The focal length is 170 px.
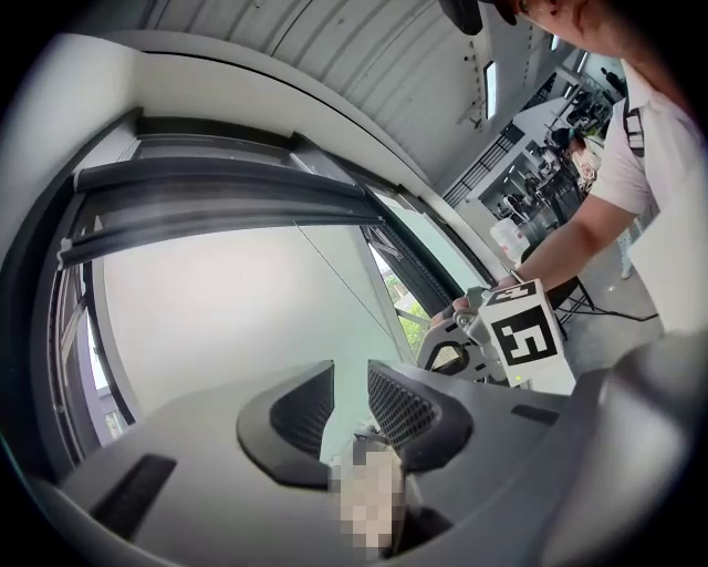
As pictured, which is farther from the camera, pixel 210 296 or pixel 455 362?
pixel 210 296

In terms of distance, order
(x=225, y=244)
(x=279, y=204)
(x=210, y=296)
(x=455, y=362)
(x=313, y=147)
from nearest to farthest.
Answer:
(x=455, y=362) < (x=210, y=296) < (x=225, y=244) < (x=279, y=204) < (x=313, y=147)

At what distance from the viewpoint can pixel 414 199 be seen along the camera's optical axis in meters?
2.136

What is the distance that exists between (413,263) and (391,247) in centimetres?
10.6

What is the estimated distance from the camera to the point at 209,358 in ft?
0.821

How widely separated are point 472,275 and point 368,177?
5.179ft

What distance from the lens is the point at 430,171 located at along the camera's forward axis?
107.95 inches

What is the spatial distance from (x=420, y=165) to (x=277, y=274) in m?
3.121

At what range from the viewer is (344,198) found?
0.574m

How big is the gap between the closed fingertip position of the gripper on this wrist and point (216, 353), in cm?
33.0

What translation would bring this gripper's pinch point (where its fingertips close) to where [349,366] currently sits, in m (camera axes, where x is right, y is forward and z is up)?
(-0.019, 0.371, -0.206)

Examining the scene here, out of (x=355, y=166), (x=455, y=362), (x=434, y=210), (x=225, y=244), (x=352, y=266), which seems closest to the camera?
(x=455, y=362)

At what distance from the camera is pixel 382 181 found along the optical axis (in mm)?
1814

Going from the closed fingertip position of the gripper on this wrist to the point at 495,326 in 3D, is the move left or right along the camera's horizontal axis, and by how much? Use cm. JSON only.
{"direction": "right", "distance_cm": 12.8}

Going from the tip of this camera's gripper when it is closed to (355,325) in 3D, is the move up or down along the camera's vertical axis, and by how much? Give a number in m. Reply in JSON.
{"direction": "down", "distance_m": 0.094}

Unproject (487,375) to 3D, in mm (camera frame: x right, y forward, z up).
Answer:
(166, 157, -117)

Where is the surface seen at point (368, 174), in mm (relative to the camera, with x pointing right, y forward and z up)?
(170, 1579, 1127)

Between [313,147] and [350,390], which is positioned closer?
[350,390]

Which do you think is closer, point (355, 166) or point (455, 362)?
point (455, 362)

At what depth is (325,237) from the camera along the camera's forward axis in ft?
1.935

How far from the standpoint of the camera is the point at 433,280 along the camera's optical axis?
55.8 cm

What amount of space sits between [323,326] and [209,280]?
308 millimetres

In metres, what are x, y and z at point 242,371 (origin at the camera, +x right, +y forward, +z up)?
(-0.228, 0.286, -0.187)

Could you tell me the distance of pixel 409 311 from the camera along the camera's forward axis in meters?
0.657

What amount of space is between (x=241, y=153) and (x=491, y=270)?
3.406 metres

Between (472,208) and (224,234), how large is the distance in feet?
10.628

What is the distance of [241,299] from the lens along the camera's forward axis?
1.089 ft
